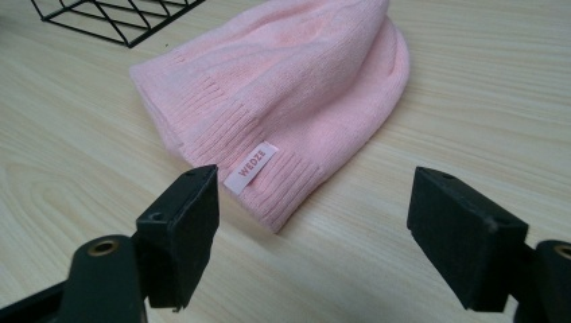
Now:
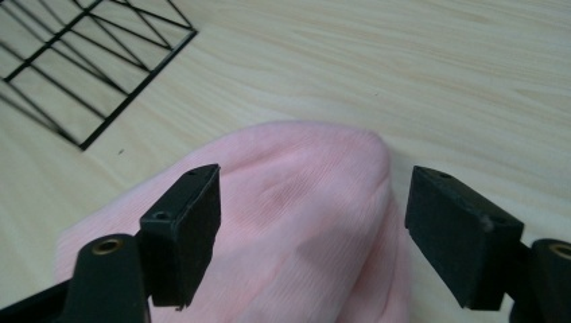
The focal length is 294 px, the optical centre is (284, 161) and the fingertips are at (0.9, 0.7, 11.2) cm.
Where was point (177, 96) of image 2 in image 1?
[212, 16]
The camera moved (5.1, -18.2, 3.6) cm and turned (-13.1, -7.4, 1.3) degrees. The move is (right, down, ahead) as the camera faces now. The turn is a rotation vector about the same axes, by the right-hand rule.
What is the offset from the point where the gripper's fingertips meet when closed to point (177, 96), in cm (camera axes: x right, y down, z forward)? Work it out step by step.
Same point in image 1: (212, 16)
Lens distortion: small
Corrected for the turn = (212, 16) rotated by (13.1, 7.4, -1.3) degrees = (239, -73)
Shift in y = -73 - 96 = -169 px
Pixels from centre = -73 - 161 = -234 px
Depth = (focal length * move down - pixels from centre * move ahead) / shift = (294 * (-18.2) - (-234) * 3.6) / (-169) = (-5350.8 - (-842.4)) / (-169) = -4508.4 / (-169) = 26.7 cm
Right of the camera ≈ -9.9 cm
Down from the camera ≈ -6.0 cm
Offset = (right, down, depth) - fingertips = (-9.9, -6.0, 26.7) - (0.9, 0.7, 11.2) = (-10.8, -6.7, 15.5) cm
Between the fingers? no
